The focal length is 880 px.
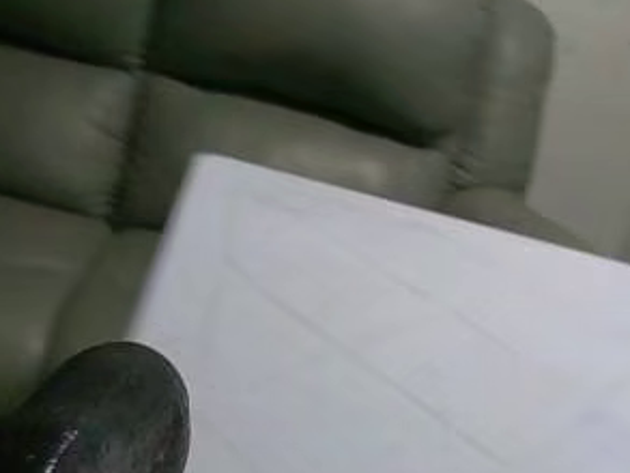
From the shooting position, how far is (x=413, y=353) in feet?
1.525

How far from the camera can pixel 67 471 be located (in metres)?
0.071

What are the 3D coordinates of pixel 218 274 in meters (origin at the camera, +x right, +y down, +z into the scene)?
(-0.052, 0.022, 0.493)

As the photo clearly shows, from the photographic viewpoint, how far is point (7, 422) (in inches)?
3.08

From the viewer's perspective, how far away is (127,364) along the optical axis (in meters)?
0.095

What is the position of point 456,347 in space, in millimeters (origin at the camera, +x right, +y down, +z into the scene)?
(82, 63, 492)

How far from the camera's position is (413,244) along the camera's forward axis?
671 millimetres

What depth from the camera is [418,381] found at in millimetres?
434

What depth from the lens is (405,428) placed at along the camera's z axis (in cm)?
38.4

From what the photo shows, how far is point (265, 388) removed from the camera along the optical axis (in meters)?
0.386

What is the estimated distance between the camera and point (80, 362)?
0.095 metres

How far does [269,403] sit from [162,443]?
0.942ft

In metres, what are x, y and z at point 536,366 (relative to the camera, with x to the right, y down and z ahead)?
(0.129, 0.076, 0.497)
